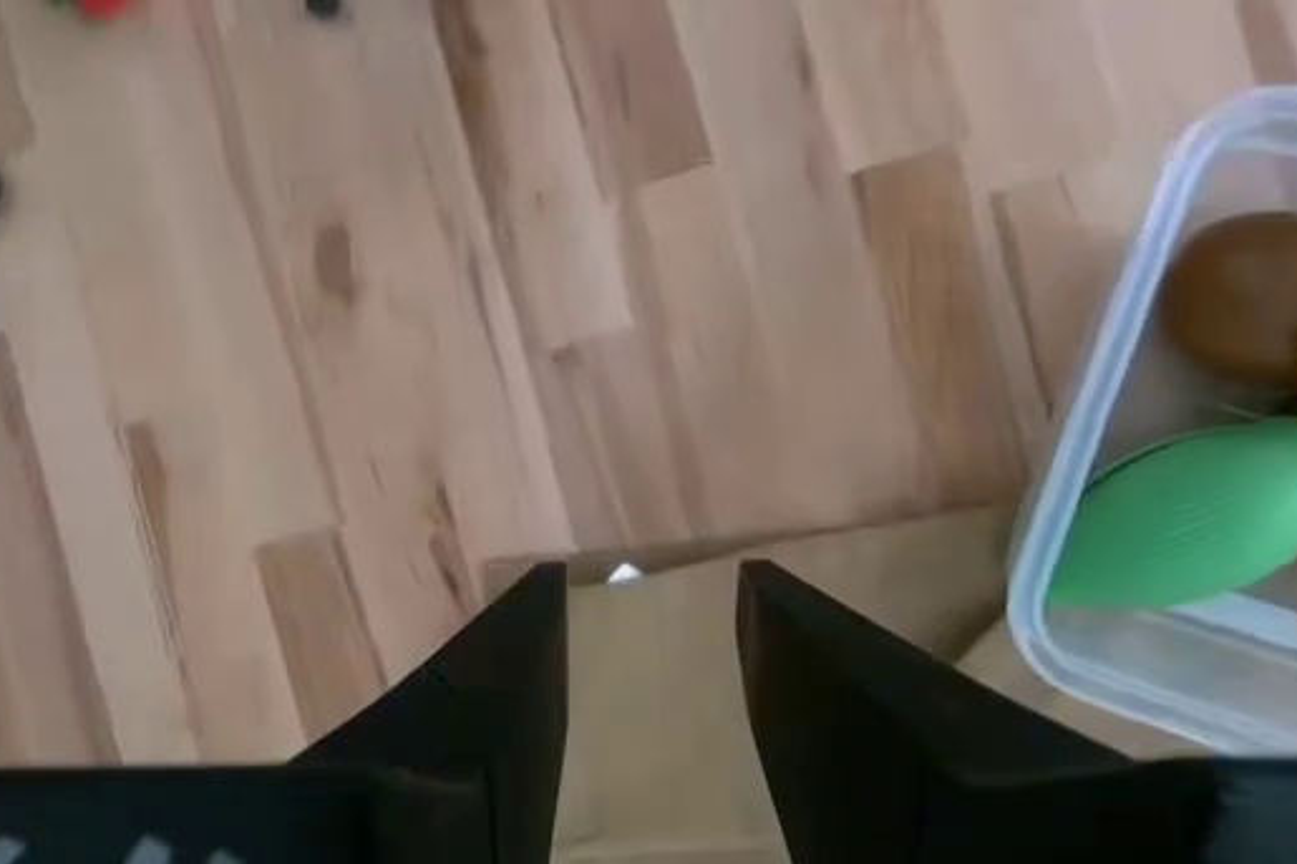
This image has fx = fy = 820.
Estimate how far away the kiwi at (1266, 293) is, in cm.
23.8
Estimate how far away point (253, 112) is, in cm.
33.4
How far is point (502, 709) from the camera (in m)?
0.066
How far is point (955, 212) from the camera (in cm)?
29.3
